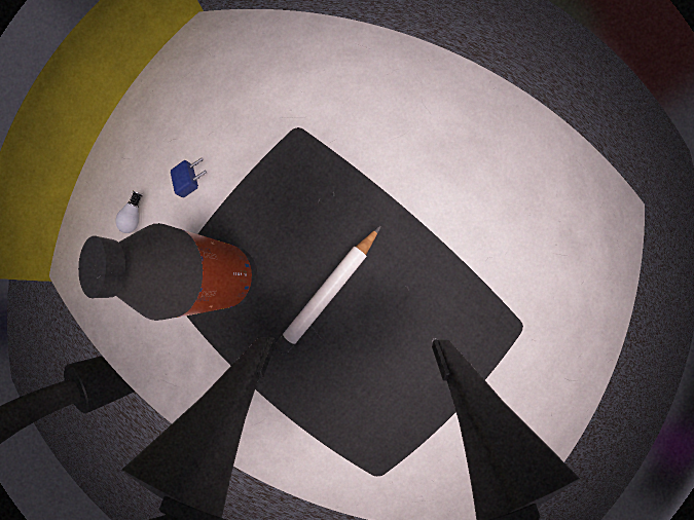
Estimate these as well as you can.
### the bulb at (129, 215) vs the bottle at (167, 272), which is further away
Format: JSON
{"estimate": "bulb"}

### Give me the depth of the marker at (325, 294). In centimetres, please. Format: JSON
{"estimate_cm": 22.0}

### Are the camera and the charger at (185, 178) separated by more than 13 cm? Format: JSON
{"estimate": true}

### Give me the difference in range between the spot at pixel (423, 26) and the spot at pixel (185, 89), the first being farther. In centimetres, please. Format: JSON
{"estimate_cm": 103.0}

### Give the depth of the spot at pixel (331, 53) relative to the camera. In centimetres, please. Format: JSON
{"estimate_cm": 26.0}

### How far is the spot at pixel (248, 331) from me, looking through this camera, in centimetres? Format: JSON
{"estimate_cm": 23.4}

